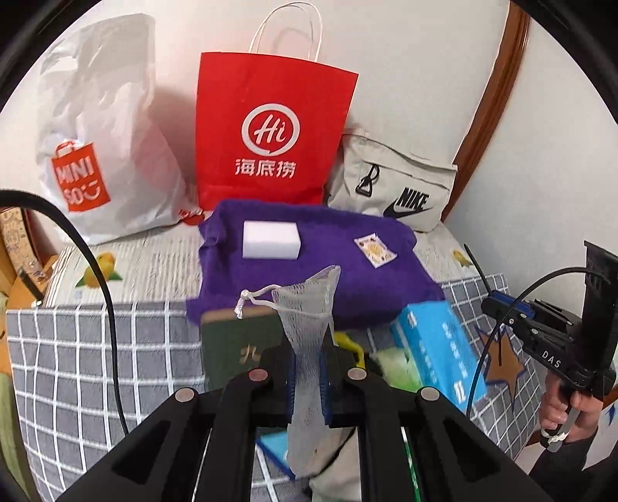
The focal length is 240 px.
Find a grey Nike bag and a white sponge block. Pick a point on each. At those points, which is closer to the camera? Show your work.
Grey Nike bag: pixel (394, 185), depth ≈ 41.7 cm
White sponge block: pixel (271, 239), depth ≈ 32.5 cm
Comparison: 32.5 < 41.7
Closer to the camera: white sponge block
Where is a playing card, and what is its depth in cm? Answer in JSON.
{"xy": [376, 250], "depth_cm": 41.5}
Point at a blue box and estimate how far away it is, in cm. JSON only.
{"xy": [440, 348], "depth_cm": 24.3}
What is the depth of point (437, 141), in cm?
54.3
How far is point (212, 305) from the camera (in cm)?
21.5
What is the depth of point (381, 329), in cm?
31.1
